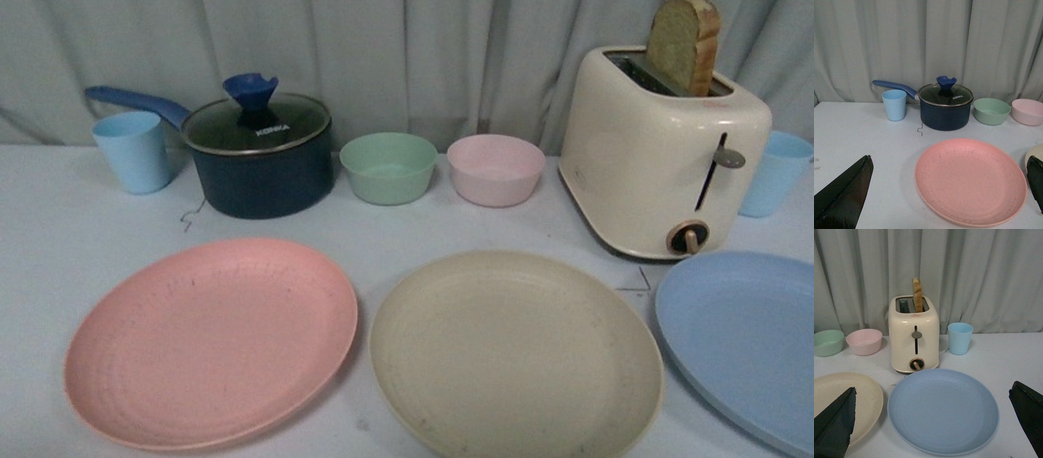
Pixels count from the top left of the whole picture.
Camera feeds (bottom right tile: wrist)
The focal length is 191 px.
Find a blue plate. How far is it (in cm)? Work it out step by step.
Location: (943, 415)
Edges: (894, 388), (991, 436)
Span in pixels = √((991 − 894)² + (436 − 388)²) = 108 px
True span ≈ 21.8 cm
Distance from the camera = focal length × true span / span in pixels = 191 × 21.8 / 108 = 38.6 cm
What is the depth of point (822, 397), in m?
0.45
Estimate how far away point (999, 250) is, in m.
0.55
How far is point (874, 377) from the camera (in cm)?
52.4
